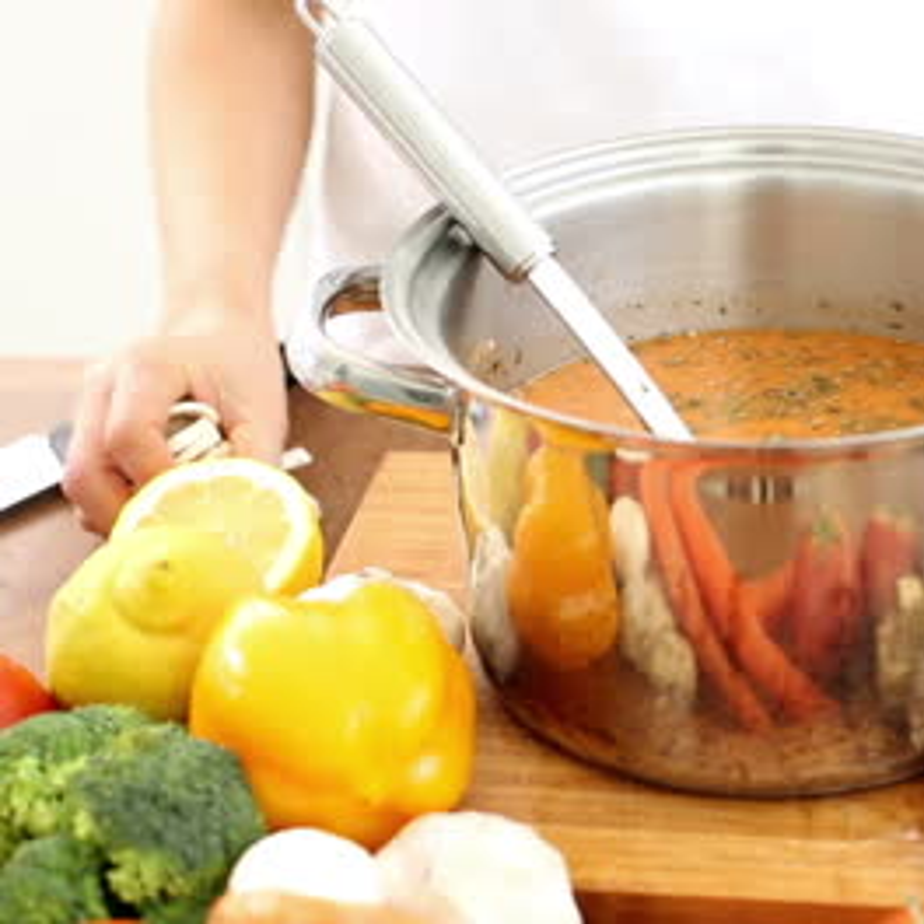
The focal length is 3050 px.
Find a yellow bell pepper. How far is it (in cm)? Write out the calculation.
Location: (341, 708)
Endpoints: (204, 652), (470, 764)
Apparent span = √((470 - 204)² + (764 - 652)²) = 289 px
Actual span ≈ 9.0 cm
Distance from the camera = focal length · actual span / apparent span = 3050 · 9.0 / 289 = 95.0 cm
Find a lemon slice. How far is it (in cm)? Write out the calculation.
Location: (239, 516)
Endpoints: (145, 484), (323, 547)
Apparent span = √((323 - 145)² + (547 - 484)²) = 189 px
Actual span ≈ 6.7 cm
Distance from the camera = focal length · actual span / apparent span = 3050 · 6.7 / 189 = 108.1 cm
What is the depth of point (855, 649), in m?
0.951
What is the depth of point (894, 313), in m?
1.104
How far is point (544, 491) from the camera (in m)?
0.935
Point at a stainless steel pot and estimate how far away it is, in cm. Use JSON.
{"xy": [894, 495], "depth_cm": 92.3}
